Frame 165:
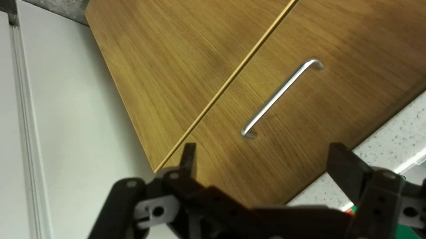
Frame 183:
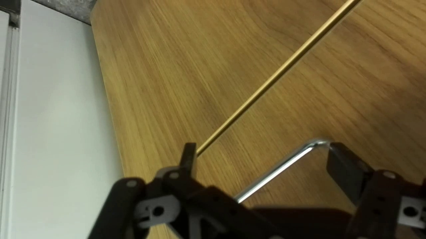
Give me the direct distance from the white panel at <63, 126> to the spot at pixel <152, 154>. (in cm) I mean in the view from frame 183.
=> 23.1 centimeters
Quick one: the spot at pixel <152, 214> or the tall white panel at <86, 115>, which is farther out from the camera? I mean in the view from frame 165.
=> The tall white panel at <86, 115>
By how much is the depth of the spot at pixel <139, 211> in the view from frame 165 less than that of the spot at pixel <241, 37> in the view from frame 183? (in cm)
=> 17.3 centimeters
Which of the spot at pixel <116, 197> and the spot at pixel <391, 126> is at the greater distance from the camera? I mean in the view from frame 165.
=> The spot at pixel <391, 126>
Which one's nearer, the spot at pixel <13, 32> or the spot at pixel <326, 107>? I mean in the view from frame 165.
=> The spot at pixel <326, 107>
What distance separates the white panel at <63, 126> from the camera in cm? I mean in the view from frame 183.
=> 45.4 centimeters
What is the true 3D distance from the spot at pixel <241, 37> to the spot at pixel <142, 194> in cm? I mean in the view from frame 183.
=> 21.6 centimeters
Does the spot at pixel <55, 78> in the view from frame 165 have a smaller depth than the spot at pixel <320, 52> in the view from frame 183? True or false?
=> False
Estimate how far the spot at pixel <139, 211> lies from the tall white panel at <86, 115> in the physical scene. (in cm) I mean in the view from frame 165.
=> 45.8 centimeters
